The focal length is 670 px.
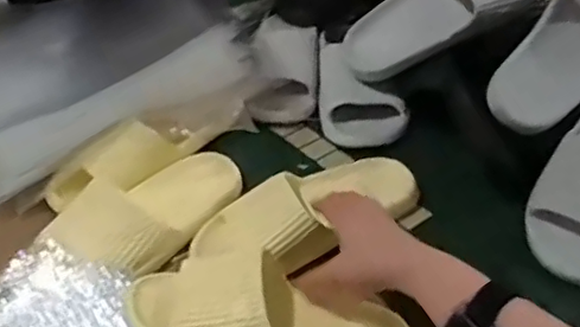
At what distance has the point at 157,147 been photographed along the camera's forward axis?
0.78 metres

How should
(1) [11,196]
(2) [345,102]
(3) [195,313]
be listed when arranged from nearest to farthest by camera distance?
(3) [195,313] < (1) [11,196] < (2) [345,102]

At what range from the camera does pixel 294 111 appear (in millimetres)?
874

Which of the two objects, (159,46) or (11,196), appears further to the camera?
(159,46)

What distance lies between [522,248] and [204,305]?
35.8 centimetres

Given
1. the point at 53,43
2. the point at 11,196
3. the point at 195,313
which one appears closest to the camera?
the point at 195,313

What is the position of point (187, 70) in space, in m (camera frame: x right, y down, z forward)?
(-0.127, -0.116, 0.833)

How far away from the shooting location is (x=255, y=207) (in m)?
0.68

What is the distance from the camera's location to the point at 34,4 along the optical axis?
1.18 meters

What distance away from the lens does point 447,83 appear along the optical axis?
78.4 centimetres

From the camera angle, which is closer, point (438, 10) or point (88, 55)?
point (438, 10)

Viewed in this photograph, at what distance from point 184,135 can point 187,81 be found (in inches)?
3.96

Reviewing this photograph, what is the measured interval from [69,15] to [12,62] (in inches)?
4.41

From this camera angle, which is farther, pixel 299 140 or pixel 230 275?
pixel 299 140

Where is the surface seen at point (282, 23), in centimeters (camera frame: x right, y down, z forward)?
(-1.1, -22.7, 107.1)

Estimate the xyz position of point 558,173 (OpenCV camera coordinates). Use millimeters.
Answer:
(283, 11, 693)

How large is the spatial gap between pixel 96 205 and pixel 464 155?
15.75 inches

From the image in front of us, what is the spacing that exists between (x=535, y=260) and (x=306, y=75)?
1.265 feet

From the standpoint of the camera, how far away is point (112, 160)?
767 mm

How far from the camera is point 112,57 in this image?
3.572 feet

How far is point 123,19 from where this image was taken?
1083 millimetres

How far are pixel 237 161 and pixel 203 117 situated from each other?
71mm

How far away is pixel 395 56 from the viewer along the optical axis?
0.85m
